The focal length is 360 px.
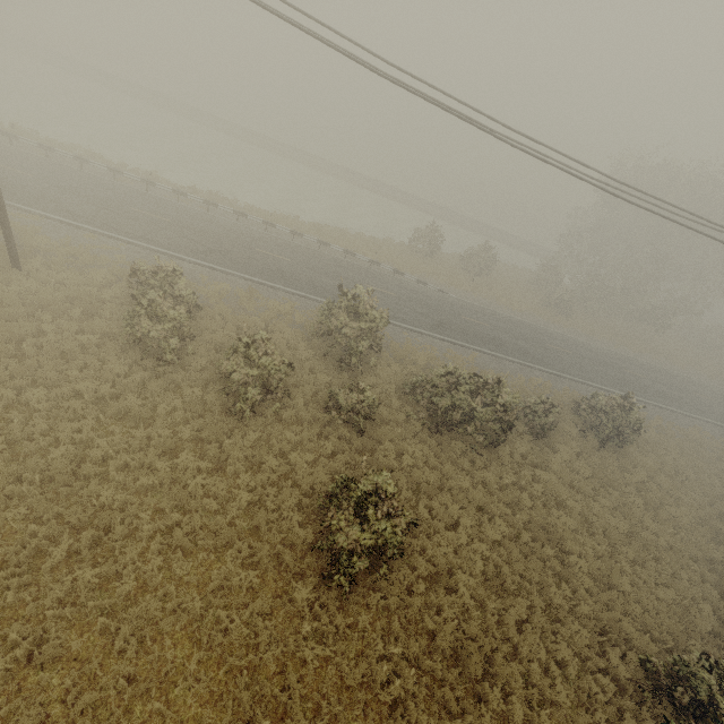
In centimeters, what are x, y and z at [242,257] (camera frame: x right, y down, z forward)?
(-713, -626, 2164)

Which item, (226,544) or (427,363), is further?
(427,363)

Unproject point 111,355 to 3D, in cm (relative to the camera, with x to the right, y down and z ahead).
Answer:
(-906, -23, 1309)

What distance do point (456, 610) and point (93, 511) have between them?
9.91 metres

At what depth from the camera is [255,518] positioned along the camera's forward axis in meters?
10.0

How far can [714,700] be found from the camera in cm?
913

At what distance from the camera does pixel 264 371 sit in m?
12.3

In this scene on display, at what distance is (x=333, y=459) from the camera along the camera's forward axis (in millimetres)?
12742

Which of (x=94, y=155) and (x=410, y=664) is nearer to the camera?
(x=410, y=664)

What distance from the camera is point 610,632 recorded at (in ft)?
37.3

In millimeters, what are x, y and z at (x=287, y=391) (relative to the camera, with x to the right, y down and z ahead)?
(-2930, 1185, 14312)

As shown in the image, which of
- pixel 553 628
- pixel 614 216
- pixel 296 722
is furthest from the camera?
pixel 614 216

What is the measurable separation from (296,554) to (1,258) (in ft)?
54.8

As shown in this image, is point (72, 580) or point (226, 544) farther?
point (226, 544)

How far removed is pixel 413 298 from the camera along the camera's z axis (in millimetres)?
25688

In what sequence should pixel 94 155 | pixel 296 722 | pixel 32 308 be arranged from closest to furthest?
pixel 296 722
pixel 32 308
pixel 94 155

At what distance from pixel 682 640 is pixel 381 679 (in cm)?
1053

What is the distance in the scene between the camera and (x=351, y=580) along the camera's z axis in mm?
9117
